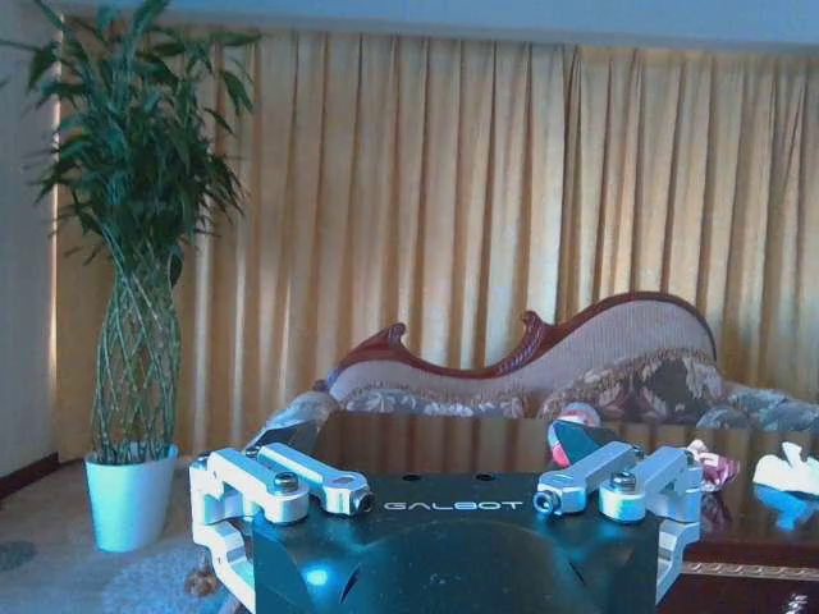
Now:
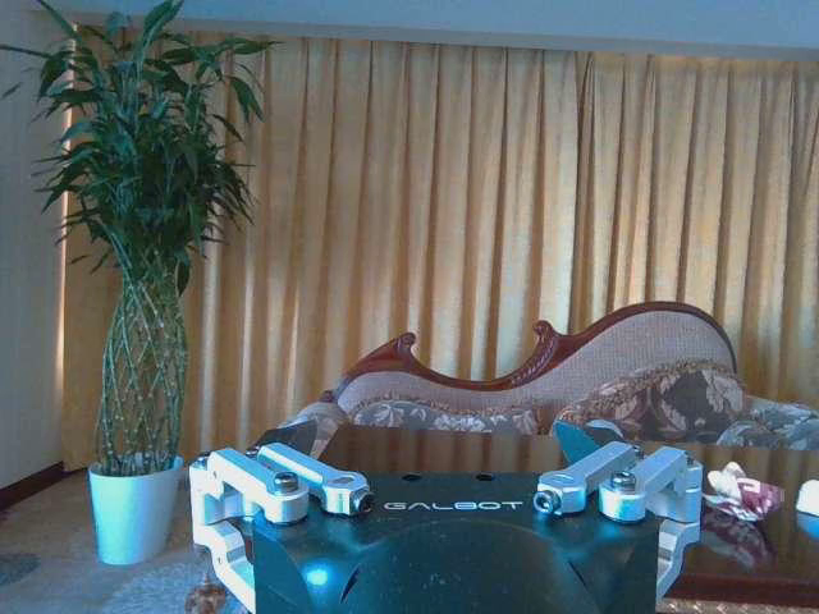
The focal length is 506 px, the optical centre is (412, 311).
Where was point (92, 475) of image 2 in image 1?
[88, 464]
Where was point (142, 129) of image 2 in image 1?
[133, 123]
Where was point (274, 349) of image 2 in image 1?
[266, 340]
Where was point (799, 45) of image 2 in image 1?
[779, 40]
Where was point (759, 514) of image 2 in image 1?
[717, 485]
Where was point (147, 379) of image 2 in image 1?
[142, 370]
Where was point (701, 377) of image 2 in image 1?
[682, 365]
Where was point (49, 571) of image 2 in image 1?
[47, 558]
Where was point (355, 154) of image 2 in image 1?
[345, 146]
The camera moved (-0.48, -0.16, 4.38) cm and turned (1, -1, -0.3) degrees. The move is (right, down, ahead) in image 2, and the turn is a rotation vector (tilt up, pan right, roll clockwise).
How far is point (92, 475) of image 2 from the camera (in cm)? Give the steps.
In image 1: (88, 464)
Lens distortion: small
With the camera's turn undone = (88, 464) rotated by (-1, 1, 0.3) degrees = (98, 470)
Parallax in x = 98 - 92 = 6 px, too small to triangulate
Depth ~ 183.9 cm
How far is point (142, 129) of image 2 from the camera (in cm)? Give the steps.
In image 1: (133, 123)
Lens distortion: small
With the camera's turn undone = (133, 123) rotated by (-1, 1, 0.3) degrees = (147, 133)
Parallax in x = 147 - 142 = 5 px, too small to triangulate
Depth ~ 182.0 cm
